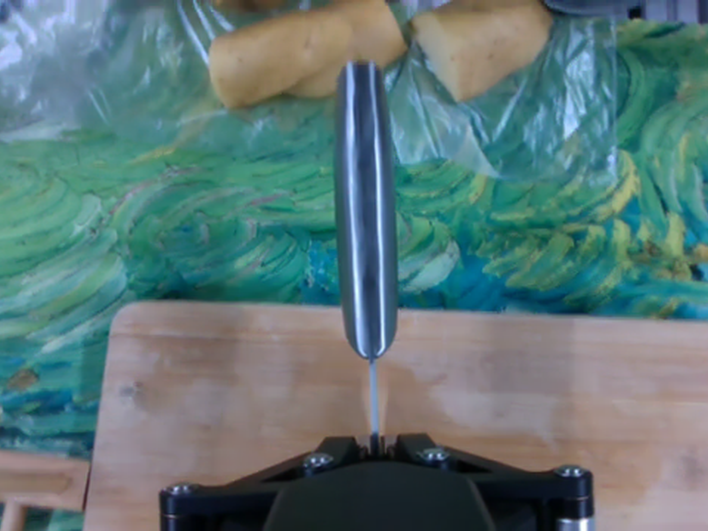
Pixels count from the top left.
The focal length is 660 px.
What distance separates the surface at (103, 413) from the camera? 31 cm
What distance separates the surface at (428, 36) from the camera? 37 cm
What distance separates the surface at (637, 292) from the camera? 34 cm
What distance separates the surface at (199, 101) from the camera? 37 cm
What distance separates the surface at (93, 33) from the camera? 36 cm
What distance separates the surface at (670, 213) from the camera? 36 cm
